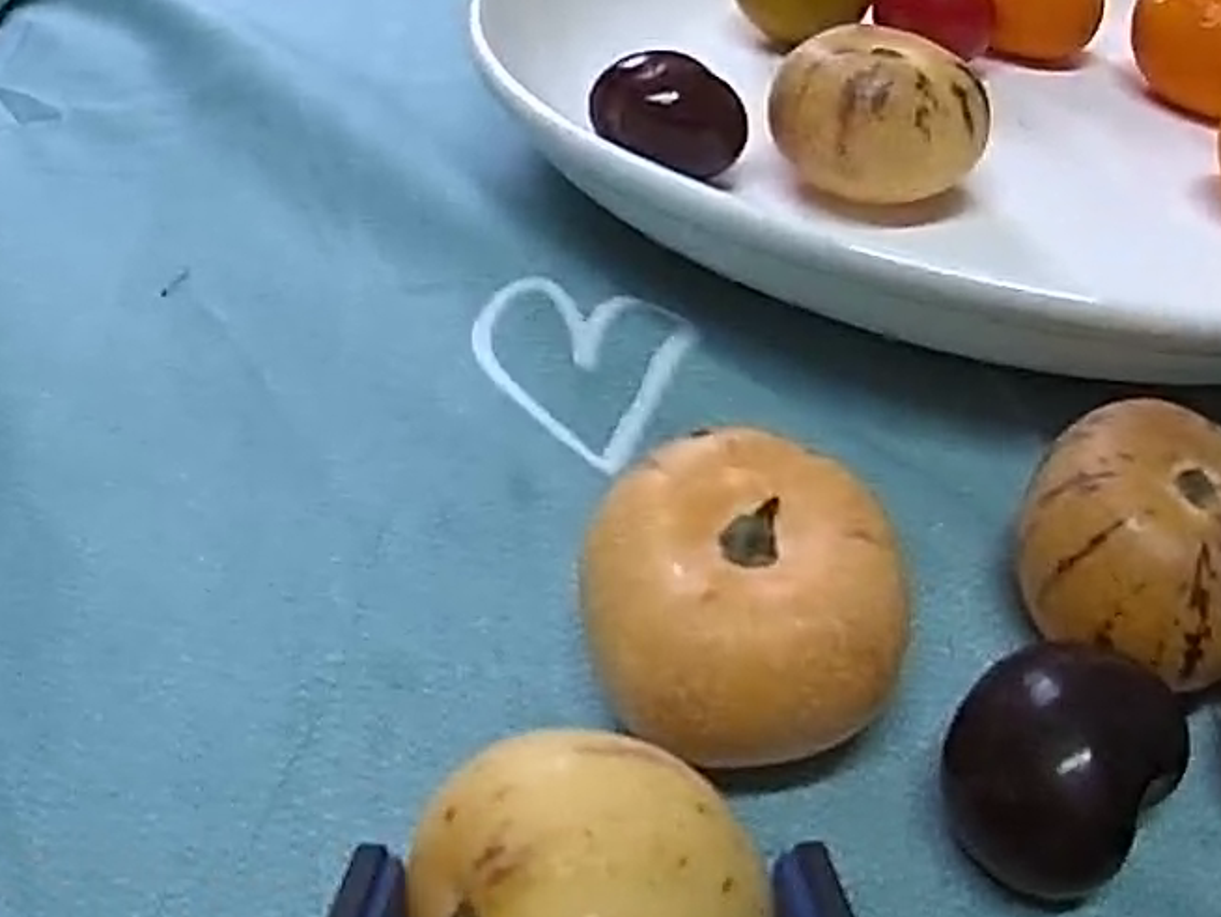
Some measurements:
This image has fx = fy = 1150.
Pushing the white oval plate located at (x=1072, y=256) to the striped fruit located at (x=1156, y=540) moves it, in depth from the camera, closer
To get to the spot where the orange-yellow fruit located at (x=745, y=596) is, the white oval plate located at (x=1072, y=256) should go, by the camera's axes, 3.2 inches left, 2.7 inches down and 3.1 inches back.
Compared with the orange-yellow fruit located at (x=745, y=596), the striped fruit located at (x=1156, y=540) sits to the right in the photo.
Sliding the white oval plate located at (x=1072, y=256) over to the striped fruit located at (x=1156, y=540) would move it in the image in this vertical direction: down.
